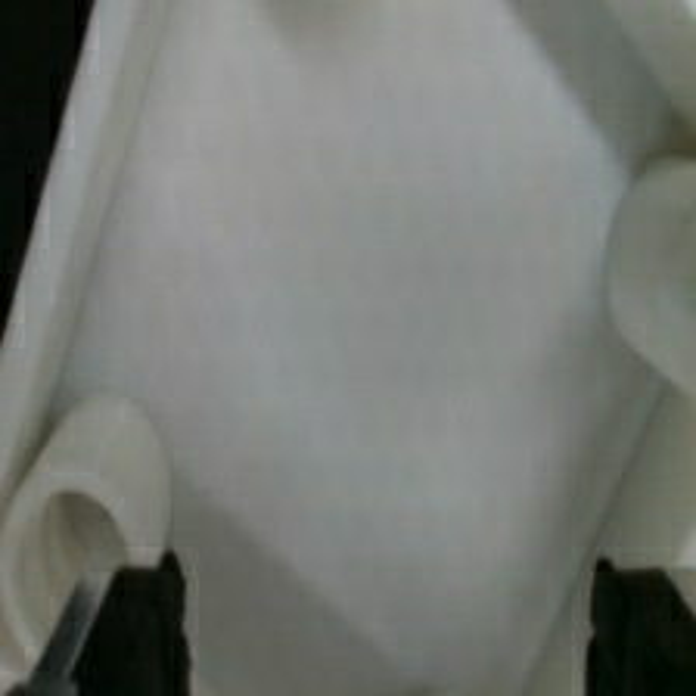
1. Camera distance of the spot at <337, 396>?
~14.2 cm
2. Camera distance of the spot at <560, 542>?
~16.1 cm
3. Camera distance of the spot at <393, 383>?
~14.4 cm
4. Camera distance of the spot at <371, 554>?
~15.3 cm
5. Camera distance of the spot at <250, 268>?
~13.2 cm
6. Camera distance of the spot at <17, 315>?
~10.0 cm
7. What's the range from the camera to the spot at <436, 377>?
~14.5 cm
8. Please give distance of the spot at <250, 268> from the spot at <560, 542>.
~11.1 cm
